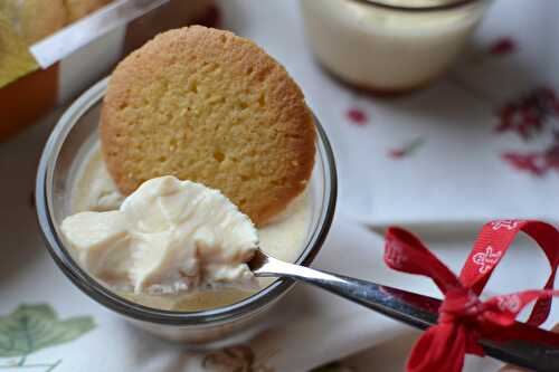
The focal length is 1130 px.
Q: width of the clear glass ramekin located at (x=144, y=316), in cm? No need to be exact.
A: ~8 centimeters
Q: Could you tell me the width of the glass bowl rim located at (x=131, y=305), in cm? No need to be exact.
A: ~8 centimeters
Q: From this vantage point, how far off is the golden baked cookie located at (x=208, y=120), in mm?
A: ~319 millimeters
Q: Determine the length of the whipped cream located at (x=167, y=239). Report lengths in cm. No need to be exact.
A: ~5 centimeters
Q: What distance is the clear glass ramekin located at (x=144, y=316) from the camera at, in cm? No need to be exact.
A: ~30 centimeters
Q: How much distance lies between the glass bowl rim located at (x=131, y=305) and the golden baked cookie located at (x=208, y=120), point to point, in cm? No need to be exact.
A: ~6 centimeters
